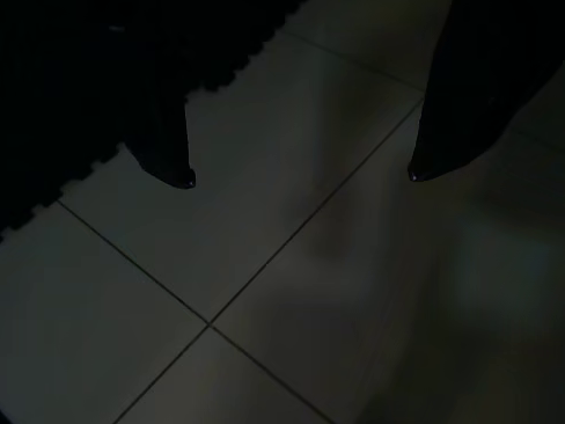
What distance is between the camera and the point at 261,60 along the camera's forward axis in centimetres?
90.4

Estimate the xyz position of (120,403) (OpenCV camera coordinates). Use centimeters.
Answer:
(-19.7, 23.4, 54.0)

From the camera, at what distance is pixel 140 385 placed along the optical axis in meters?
0.55

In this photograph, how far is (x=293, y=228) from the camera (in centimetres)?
68.0

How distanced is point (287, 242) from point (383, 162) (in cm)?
20.9

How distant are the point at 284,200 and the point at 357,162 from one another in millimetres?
139

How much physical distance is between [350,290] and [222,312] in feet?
0.56

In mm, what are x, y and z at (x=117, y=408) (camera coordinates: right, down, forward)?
(-201, 239, 537)

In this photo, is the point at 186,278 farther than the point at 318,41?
No

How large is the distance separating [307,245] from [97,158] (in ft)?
1.31

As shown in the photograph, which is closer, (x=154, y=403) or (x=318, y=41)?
(x=154, y=403)

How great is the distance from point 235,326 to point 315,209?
0.22 metres

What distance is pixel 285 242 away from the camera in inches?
26.19

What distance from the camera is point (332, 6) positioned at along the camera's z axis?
1006 mm

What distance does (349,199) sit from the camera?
694 mm

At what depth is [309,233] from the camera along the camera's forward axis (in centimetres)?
66.1

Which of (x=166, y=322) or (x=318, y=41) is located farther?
(x=318, y=41)

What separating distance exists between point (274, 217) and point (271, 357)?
0.22 meters

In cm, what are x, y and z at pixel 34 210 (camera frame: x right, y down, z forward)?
(-40.3, -0.3, 72.7)

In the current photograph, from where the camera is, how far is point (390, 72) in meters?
0.89

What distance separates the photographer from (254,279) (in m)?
0.62
